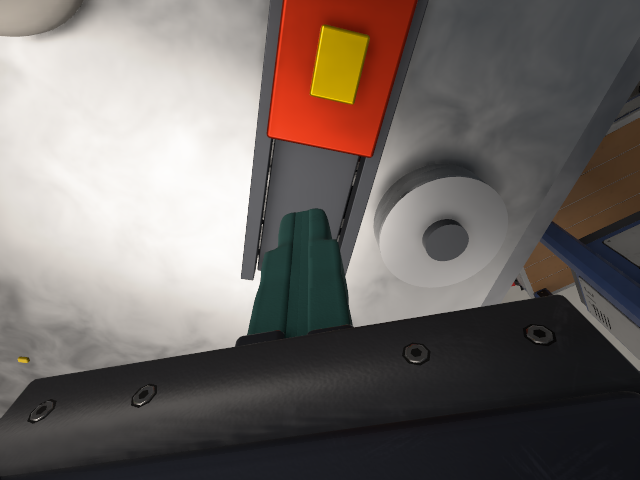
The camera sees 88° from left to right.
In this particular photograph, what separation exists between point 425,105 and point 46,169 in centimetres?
31.8

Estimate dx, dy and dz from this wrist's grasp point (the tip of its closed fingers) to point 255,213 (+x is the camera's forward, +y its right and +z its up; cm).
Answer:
(12.3, -4.8, 1.7)

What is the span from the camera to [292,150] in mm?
265

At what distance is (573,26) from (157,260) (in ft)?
1.296

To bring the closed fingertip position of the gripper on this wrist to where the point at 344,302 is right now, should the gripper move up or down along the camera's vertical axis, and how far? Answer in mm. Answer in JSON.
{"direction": "down", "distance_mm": 22}

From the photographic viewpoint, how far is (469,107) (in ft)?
0.866

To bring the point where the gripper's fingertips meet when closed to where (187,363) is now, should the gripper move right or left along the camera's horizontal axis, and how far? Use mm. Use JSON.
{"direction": "left", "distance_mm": 21}

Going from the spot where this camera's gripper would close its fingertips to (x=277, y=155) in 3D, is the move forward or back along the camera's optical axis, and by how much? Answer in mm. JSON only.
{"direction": "forward", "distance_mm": 115}

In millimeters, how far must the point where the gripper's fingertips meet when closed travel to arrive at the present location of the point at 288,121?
112

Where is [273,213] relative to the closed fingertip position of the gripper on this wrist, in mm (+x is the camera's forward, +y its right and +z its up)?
(141, -35, 19)

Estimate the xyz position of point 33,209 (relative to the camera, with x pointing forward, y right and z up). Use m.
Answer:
(0.298, -0.258, 0.027)

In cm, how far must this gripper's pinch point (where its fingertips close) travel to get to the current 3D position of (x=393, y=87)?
13.9

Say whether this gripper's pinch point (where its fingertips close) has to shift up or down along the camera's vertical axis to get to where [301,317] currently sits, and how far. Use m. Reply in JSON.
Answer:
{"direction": "down", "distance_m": 0.026}

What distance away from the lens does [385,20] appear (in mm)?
203

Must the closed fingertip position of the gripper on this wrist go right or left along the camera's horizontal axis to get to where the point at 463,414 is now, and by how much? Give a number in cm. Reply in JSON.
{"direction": "right", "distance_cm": 2.7}

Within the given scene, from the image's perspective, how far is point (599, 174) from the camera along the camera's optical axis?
1.029 meters

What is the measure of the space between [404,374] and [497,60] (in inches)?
10.82

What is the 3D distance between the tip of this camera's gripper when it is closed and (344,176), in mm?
137

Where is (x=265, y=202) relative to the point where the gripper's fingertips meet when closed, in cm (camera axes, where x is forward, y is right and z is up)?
(14.8, -4.4, 2.9)

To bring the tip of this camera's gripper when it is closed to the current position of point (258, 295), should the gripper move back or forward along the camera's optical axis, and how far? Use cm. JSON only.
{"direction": "back", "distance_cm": 5.1}
